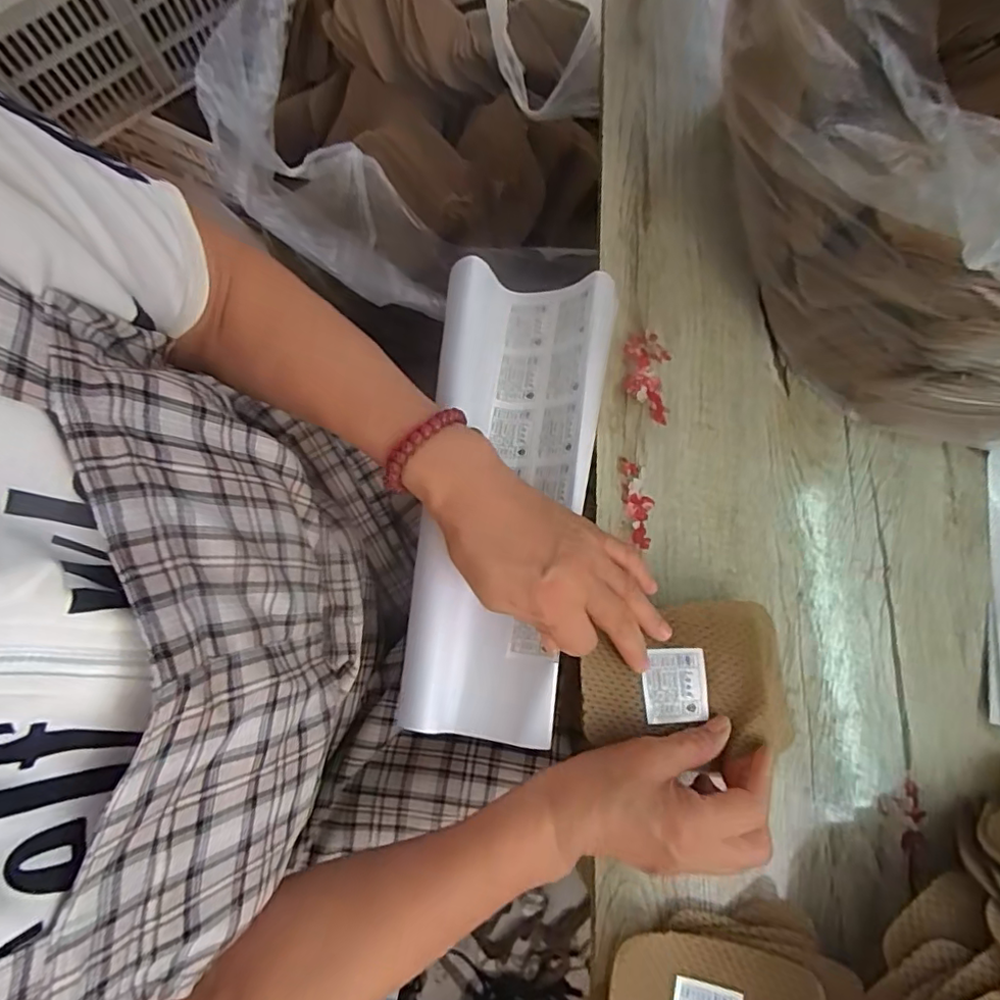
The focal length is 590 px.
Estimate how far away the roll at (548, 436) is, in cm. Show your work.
Edge pixels: (533, 294), (476, 740)
True size ≈ 32.3 cm
Size in the image = √((533 − 476)² + (740 − 294)²) = 450 px
Depth = focal length × true size ÷ size in the image = 590 × 32.3 ÷ 450 = 42.3 cm
